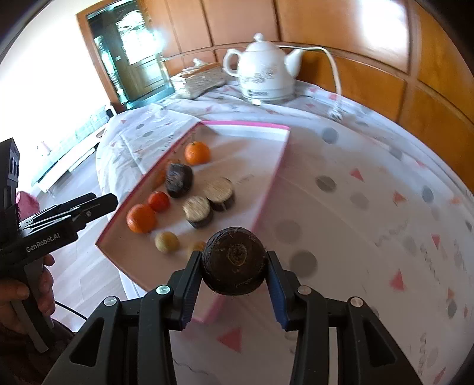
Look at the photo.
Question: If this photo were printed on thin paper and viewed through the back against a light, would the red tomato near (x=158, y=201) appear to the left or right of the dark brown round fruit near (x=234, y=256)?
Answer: right

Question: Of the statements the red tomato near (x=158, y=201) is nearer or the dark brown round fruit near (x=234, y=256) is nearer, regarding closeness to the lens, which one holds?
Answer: the dark brown round fruit is nearer

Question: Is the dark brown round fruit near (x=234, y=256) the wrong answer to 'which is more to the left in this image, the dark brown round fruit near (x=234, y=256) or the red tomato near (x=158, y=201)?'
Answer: yes

